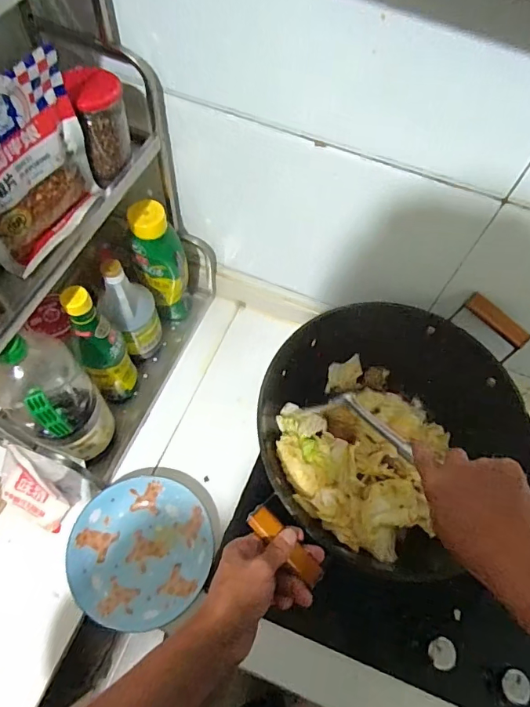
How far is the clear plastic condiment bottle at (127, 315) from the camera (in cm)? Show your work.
Endpoints: (101, 265), (158, 349)
Physical span ≈ 16.1 cm
Apparent span = √((158 - 101)² + (349 - 265)²) = 102 px
Focal length ≈ 460 px
Distance from the camera = focal length · physical span / apparent span = 460 · 16.1 / 102 = 72.6 cm
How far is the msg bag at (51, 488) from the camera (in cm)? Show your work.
Endpoints: (3, 448), (90, 498)
Physical span ≈ 13.7 cm
Apparent span = √((90 - 3)² + (498 - 448)²) = 100 px
Distance from the camera = focal length · physical span / apparent span = 460 · 13.7 / 100 = 63.0 cm
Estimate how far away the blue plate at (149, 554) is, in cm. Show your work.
Endpoints: (140, 474), (140, 632)
Physical span ≈ 22.7 cm
Apparent span = 632 - 474 = 158 px
Distance from the camera = focal length · physical span / apparent span = 460 · 22.7 / 158 = 66.1 cm
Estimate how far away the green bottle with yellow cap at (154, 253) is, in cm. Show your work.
Endpoints: (135, 202), (186, 316)
Physical span ≈ 20.8 cm
Apparent span = √((186 - 135)² + (316 - 202)²) = 125 px
Distance from the camera = focal length · physical span / apparent span = 460 · 20.8 / 125 = 76.5 cm
